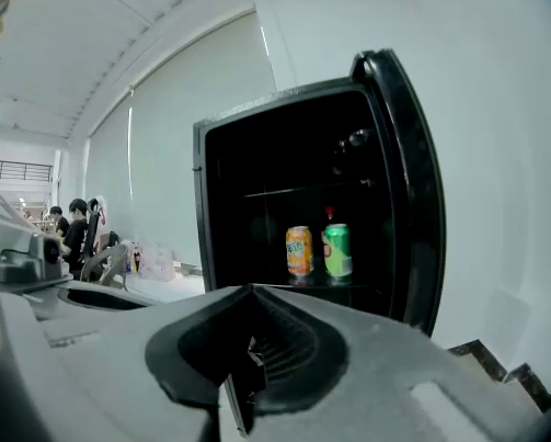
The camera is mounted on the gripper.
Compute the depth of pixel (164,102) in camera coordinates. 104.1 cm
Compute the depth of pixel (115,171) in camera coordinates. 139.0 cm
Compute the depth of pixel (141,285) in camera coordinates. 103.9 cm
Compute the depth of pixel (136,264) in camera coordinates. 115.8 cm
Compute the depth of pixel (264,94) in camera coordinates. 81.5 cm
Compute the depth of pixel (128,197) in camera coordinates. 133.0 cm
